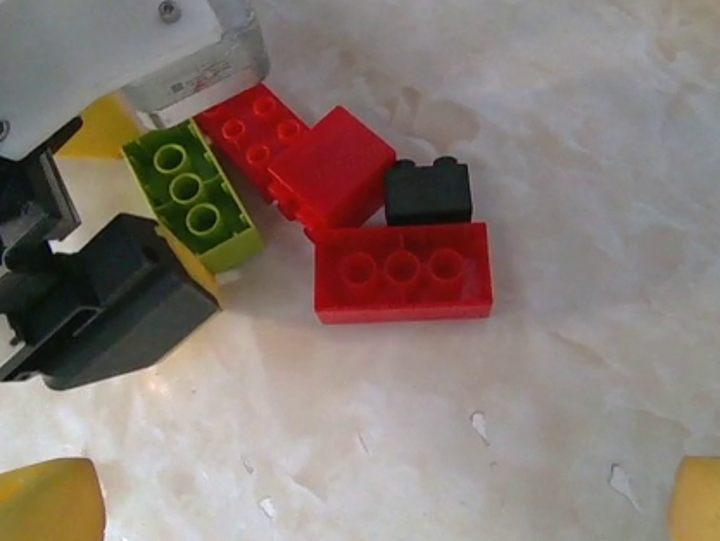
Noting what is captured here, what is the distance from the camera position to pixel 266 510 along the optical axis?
0.246 meters

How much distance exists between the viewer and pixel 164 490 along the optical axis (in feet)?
0.826

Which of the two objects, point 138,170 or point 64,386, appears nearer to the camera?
point 64,386

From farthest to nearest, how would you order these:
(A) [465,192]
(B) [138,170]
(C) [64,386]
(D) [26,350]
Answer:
(B) [138,170] > (A) [465,192] > (C) [64,386] > (D) [26,350]

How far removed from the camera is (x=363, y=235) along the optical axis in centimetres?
25.5

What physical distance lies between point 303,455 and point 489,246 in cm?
10.7

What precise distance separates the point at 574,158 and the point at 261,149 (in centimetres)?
12.9

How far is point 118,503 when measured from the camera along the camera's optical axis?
252 mm

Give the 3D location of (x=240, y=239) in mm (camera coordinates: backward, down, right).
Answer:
(-258, -12, -45)

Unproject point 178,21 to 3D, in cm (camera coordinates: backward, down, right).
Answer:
(-17.6, -6.5, -4.8)

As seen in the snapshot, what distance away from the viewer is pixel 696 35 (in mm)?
294

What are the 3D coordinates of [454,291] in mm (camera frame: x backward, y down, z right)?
(-246, 7, 34)

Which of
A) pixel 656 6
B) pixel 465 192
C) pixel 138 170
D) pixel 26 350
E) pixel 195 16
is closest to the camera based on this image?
pixel 195 16

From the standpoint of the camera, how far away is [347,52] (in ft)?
1.017

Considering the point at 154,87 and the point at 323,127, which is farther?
the point at 323,127

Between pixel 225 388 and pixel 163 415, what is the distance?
2.5 cm

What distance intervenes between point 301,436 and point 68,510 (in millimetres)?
170

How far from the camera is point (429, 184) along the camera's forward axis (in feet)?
0.815

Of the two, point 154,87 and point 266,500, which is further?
point 266,500

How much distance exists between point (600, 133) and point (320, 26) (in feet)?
0.453

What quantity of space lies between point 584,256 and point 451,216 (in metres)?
0.060

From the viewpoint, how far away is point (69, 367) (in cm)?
21.1

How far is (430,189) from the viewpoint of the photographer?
0.248 meters
